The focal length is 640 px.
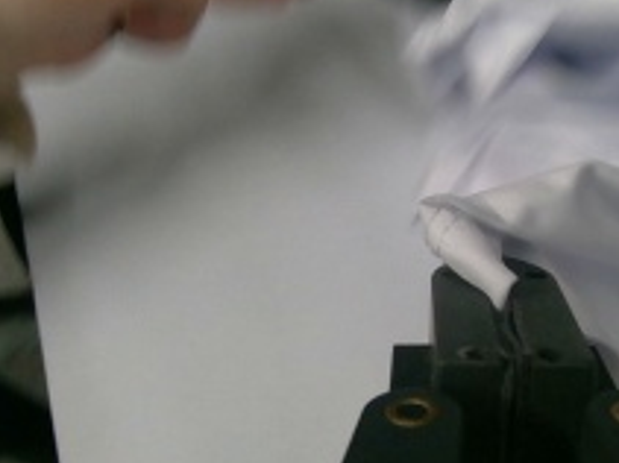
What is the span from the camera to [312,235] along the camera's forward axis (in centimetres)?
25.9

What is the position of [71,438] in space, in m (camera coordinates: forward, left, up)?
(0.277, 0.095, -0.085)

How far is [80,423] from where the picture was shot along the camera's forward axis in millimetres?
278

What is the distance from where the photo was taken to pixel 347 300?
23.6cm

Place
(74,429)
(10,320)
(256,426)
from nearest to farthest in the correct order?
1. (256,426)
2. (74,429)
3. (10,320)

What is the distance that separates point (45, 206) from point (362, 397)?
226 mm

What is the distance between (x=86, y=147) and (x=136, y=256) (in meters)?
0.093

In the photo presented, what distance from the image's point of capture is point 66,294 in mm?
321

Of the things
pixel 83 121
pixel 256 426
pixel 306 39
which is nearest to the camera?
pixel 256 426

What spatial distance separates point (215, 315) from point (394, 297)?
0.080 m

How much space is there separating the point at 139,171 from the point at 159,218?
0.037m

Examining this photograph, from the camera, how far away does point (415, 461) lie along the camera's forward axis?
60 millimetres

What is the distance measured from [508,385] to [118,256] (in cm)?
26.4

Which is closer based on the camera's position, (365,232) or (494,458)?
(494,458)

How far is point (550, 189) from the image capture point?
10.5 centimetres

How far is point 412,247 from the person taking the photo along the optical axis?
0.231 metres

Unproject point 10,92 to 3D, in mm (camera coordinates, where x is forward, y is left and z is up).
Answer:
(289, 120, 57)

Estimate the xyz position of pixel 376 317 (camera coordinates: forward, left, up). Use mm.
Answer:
(225, -24, -31)

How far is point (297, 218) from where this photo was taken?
0.268 metres

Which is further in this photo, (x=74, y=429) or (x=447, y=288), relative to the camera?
(x=74, y=429)

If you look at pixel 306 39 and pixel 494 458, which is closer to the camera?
pixel 494 458

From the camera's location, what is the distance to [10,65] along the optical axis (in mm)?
272

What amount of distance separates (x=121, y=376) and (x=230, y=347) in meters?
0.054
